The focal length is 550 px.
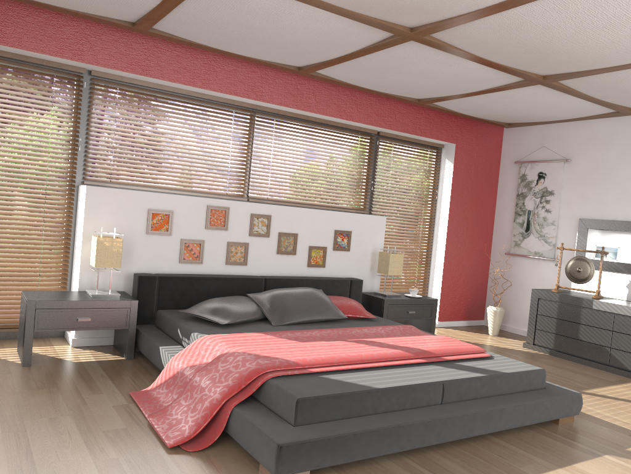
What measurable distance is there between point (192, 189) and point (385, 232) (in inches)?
88.5

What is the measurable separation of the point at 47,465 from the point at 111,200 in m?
2.28

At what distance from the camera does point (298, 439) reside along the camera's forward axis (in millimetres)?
2302

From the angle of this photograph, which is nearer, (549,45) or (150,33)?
(549,45)

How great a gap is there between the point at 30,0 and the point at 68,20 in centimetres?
39

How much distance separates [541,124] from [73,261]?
509cm

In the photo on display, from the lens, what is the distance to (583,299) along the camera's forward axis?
5096mm

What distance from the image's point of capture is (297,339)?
348 cm

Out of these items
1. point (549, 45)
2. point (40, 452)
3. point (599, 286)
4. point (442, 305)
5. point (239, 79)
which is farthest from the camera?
point (442, 305)

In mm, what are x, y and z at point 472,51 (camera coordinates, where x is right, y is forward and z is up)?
(1087, 3788, 1284)

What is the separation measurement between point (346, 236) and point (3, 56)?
3.18 m

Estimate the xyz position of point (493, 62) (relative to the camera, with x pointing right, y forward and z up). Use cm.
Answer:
(129, 397, 127)

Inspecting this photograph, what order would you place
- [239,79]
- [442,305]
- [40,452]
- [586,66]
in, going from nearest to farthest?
1. [40,452]
2. [586,66]
3. [239,79]
4. [442,305]

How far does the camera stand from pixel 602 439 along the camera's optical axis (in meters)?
3.17

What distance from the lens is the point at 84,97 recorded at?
426 centimetres

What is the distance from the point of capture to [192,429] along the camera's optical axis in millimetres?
2577

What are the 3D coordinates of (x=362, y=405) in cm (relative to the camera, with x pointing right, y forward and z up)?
(23, 264, -81)

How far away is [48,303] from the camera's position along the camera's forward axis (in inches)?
140

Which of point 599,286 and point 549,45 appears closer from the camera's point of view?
point 549,45

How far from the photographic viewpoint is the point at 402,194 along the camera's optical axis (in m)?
6.07

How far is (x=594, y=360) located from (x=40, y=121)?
5.09m

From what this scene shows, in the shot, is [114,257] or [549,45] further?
[114,257]

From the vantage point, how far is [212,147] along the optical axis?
4.85 m
